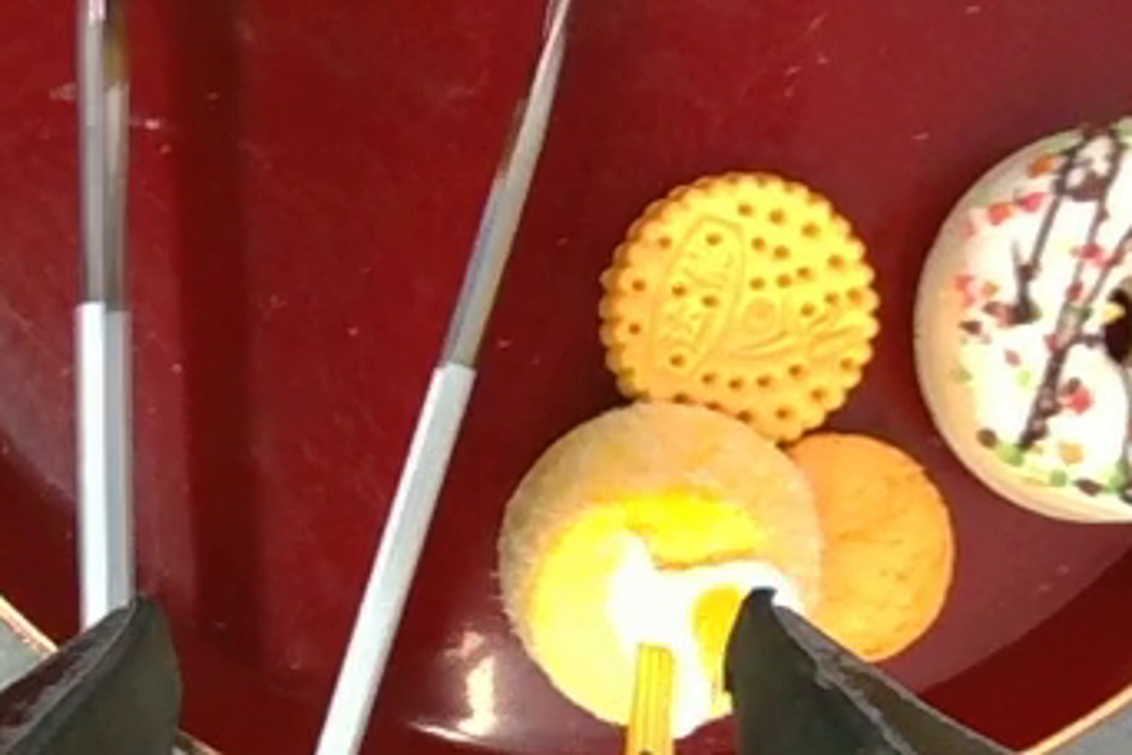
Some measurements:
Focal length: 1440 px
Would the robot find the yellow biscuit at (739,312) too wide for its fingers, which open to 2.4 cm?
Yes.
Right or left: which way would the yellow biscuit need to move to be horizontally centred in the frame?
Left.
